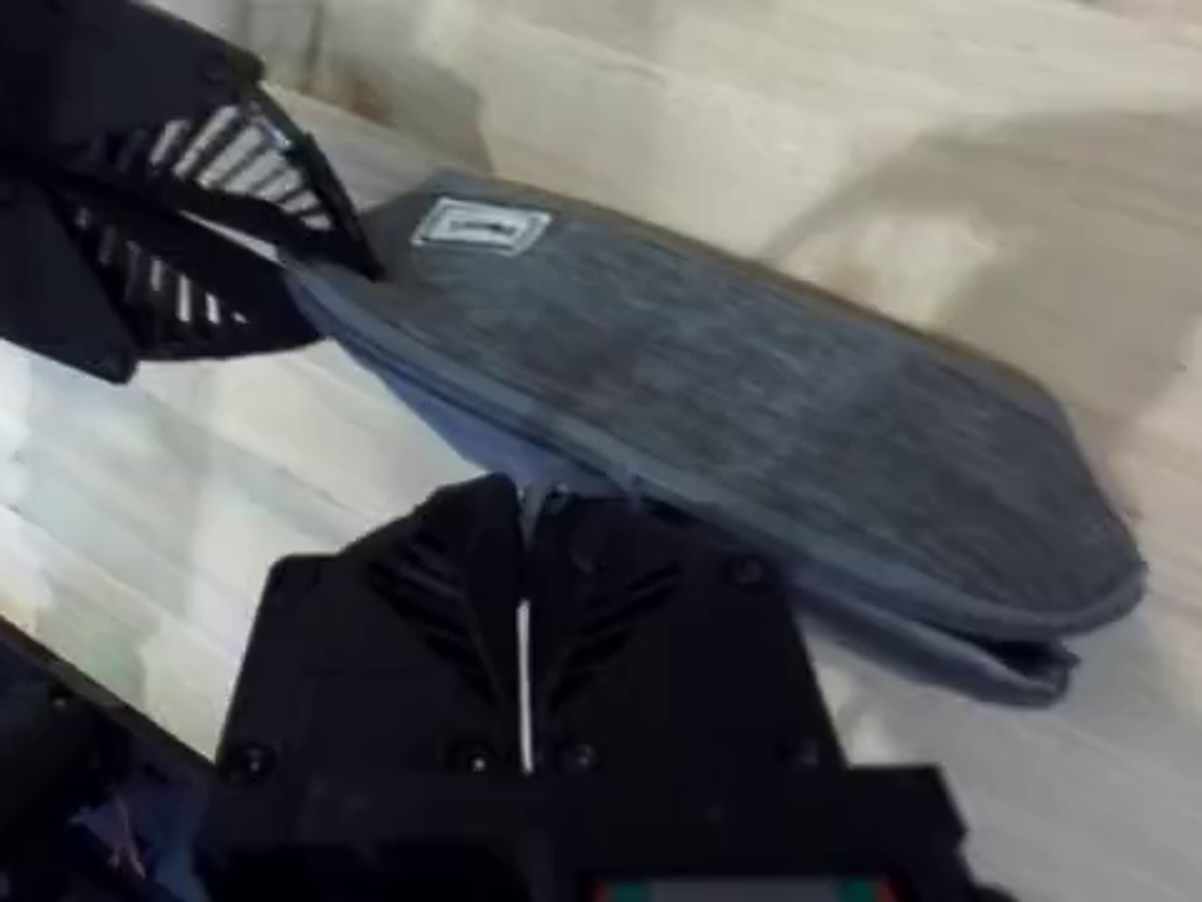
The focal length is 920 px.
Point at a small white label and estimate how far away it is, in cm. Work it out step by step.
Pixel: (487, 226)
Edges: (423, 220), (543, 233)
Apparent span = √((543 − 423)² + (233 − 220)²) = 121 px
True span ≈ 3.6 cm
Distance = focal length × true span ÷ apparent span = 920 × 3.6 ÷ 121 = 27.4 cm
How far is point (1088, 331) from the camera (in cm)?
24.2
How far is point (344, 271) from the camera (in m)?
0.243
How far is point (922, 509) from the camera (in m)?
0.201
